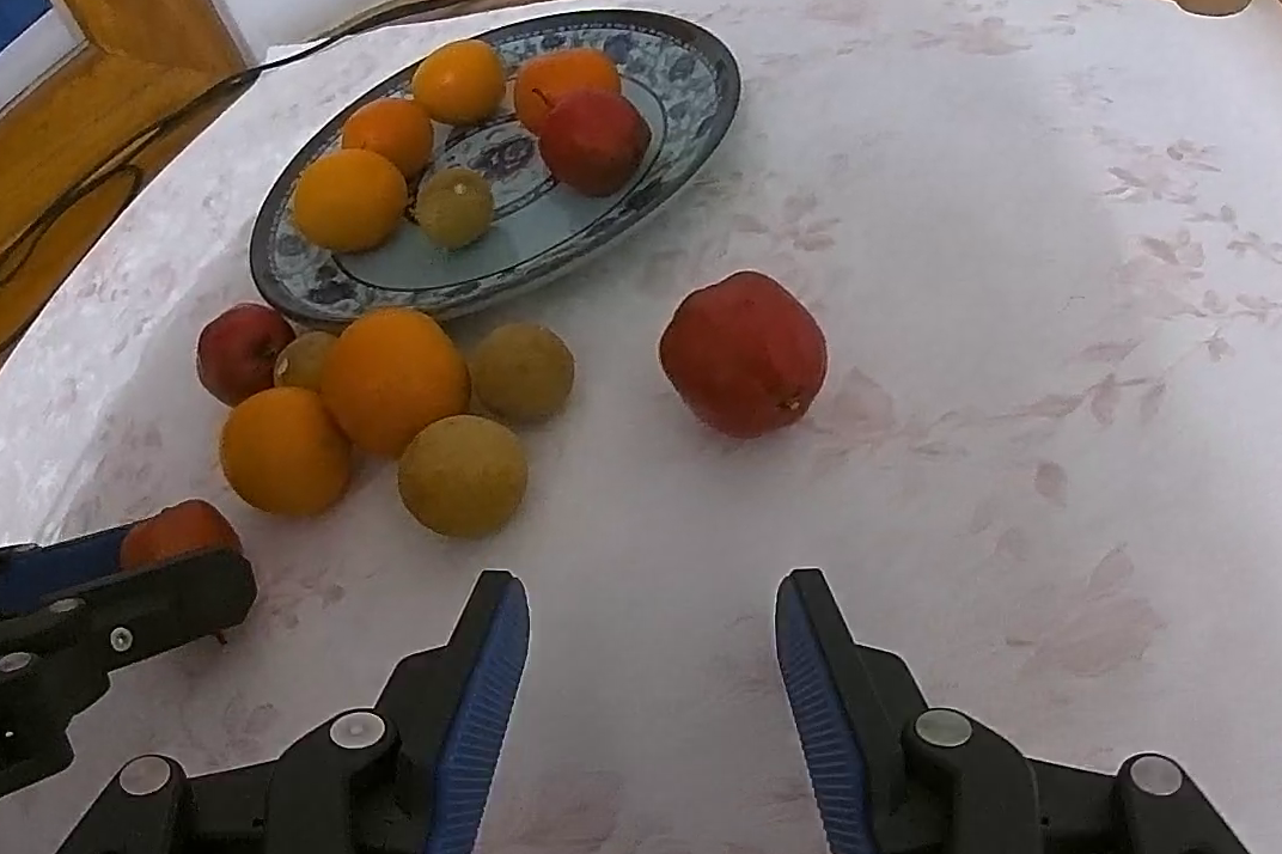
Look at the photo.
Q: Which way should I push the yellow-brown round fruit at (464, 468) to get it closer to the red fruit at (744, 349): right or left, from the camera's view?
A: right
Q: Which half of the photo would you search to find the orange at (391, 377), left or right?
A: left
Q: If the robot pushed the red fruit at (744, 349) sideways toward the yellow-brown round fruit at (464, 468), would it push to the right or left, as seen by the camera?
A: left
